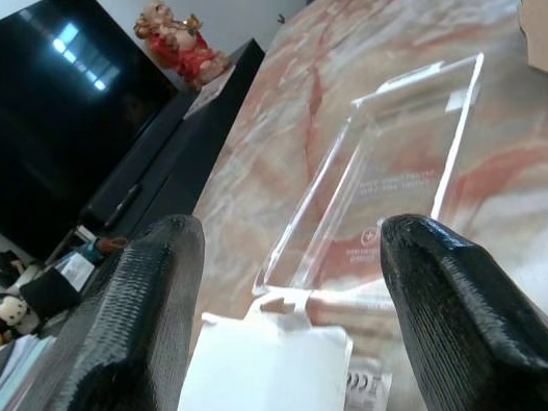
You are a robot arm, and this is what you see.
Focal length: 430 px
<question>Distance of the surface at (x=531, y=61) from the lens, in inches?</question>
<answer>roughly 8.9 in</answer>
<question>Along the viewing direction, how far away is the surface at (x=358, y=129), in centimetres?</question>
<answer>roughly 33.3 cm</answer>
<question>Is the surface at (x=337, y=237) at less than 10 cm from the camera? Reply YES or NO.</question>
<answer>NO</answer>
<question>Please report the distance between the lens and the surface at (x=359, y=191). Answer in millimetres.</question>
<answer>roughly 274 mm</answer>
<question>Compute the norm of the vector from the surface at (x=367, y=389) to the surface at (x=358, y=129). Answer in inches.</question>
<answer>roughly 8.4 in</answer>
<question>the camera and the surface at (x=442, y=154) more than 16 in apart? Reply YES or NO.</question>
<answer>NO</answer>
